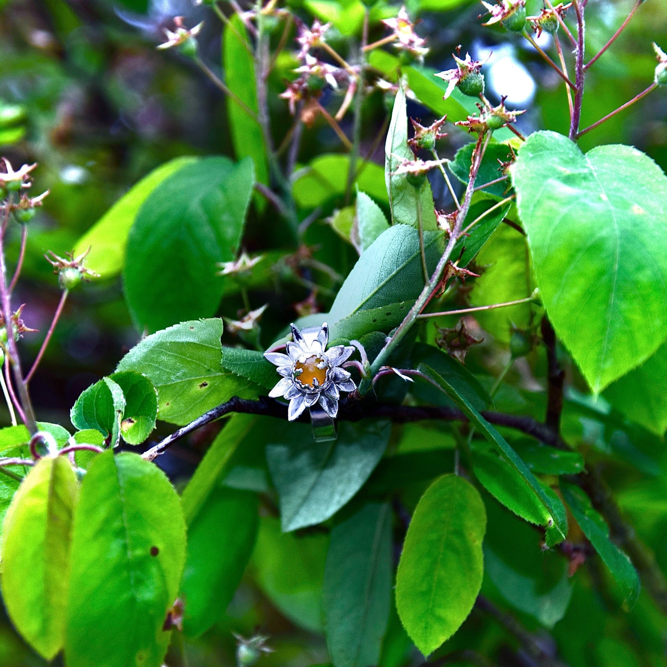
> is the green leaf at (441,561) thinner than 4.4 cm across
Yes.
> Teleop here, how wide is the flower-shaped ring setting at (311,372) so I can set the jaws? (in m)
Maybe 0.02 m.
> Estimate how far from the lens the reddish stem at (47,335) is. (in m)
The depth is 0.26 m.
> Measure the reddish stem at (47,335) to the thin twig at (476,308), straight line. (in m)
Around 0.11 m, point to point.
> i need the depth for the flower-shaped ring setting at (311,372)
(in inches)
About 10 in from the camera.
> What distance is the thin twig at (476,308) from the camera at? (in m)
The thin twig at (476,308) sits about 0.25 m away.
